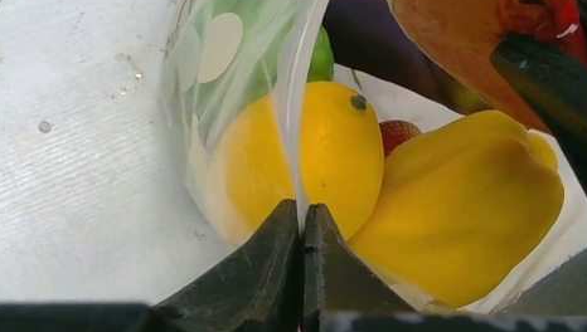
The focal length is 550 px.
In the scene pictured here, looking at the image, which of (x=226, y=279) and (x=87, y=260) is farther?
(x=87, y=260)

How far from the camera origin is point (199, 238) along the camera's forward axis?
1.107 ft

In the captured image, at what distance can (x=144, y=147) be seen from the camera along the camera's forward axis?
0.33 m

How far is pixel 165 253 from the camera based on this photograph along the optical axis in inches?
12.99

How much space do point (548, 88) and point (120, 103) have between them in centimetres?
26.5

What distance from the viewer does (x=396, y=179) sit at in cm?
21.5

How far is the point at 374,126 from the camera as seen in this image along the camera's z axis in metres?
0.20

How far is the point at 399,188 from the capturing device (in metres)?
0.21

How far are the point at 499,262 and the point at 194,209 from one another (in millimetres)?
192

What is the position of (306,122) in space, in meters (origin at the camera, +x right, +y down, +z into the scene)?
(0.005, -0.015, 0.192)

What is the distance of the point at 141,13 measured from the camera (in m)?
0.34

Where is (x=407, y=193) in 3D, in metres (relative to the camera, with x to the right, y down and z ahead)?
(0.044, 0.010, 0.210)

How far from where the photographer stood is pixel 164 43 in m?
0.34

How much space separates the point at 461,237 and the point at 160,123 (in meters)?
0.20

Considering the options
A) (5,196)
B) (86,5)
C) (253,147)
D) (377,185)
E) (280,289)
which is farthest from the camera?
(86,5)

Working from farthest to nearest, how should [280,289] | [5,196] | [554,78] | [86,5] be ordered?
[86,5] → [5,196] → [554,78] → [280,289]

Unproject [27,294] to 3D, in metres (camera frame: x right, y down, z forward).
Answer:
(-0.144, 0.070, 0.305)

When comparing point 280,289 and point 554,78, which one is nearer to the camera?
point 280,289

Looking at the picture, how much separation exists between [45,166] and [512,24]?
269mm

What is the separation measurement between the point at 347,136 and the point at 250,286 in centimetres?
11.4

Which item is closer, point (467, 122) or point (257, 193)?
point (257, 193)

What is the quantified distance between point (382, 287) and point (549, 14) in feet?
0.26

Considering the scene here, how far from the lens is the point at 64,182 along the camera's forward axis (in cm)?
31.7
